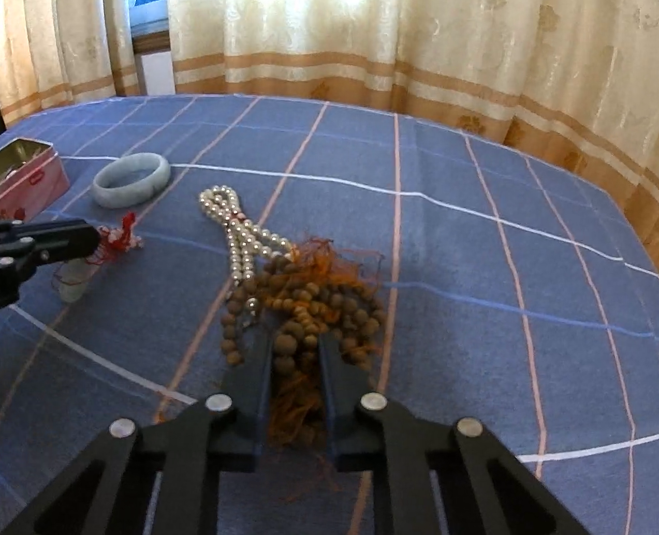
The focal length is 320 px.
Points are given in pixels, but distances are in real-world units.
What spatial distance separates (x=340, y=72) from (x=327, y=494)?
0.794 m

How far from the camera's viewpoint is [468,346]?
0.503 feet

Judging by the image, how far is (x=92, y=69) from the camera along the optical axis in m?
0.556

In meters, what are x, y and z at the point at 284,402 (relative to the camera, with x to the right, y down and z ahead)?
(-0.016, 0.050, 0.109)

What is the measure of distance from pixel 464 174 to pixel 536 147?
0.621 meters

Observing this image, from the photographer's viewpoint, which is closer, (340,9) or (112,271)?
(112,271)

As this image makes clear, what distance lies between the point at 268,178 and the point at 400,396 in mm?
187

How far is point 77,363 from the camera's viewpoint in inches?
4.63

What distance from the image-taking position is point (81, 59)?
1.716 feet

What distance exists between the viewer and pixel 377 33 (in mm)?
536

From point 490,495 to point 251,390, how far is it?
0.217ft

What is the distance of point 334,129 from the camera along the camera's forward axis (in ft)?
1.050

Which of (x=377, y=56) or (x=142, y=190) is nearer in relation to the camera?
(x=142, y=190)

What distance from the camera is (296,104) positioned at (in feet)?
1.197

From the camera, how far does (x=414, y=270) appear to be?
0.187 meters

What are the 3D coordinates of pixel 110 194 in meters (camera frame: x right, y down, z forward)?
(-0.168, -0.057, 0.198)

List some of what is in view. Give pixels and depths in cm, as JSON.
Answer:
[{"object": "cloth-covered table", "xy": [509, 246], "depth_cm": 21.5}]

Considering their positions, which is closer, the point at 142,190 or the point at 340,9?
the point at 142,190
